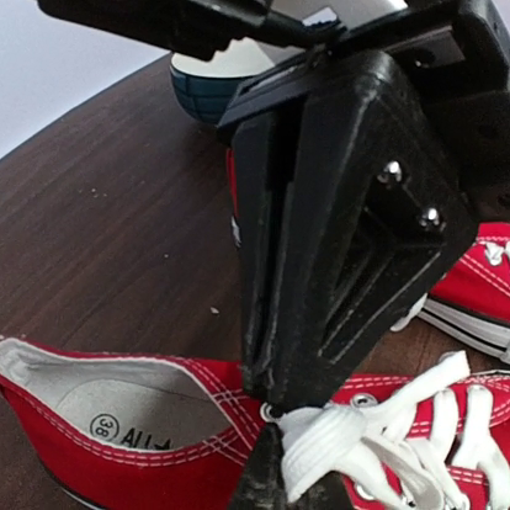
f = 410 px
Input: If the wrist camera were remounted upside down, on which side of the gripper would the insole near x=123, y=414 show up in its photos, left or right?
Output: right
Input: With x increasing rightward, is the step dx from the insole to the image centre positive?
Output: yes
